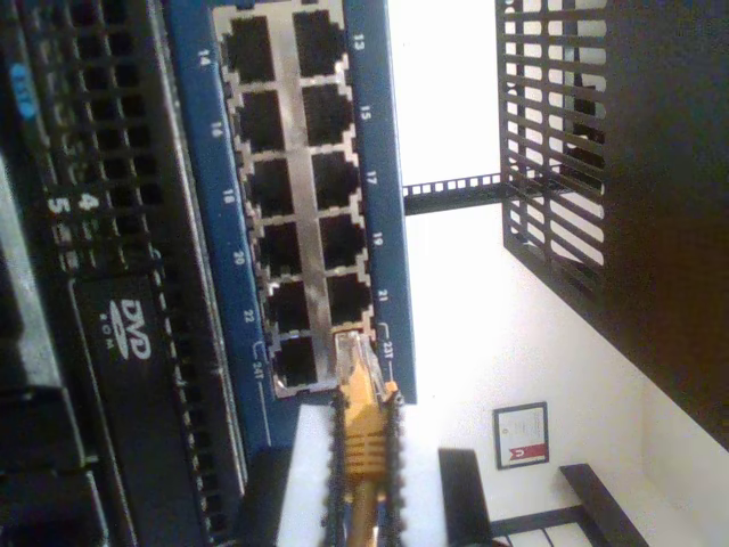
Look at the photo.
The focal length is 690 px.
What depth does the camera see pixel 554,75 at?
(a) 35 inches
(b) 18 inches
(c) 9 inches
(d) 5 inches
(b) 18 inches
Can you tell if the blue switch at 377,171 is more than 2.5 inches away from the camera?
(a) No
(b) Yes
(b) Yes
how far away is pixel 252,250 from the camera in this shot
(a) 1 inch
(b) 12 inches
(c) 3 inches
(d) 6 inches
(d) 6 inches
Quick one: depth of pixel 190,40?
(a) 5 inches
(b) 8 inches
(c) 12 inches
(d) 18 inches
(a) 5 inches
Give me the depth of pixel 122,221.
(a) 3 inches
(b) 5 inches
(b) 5 inches
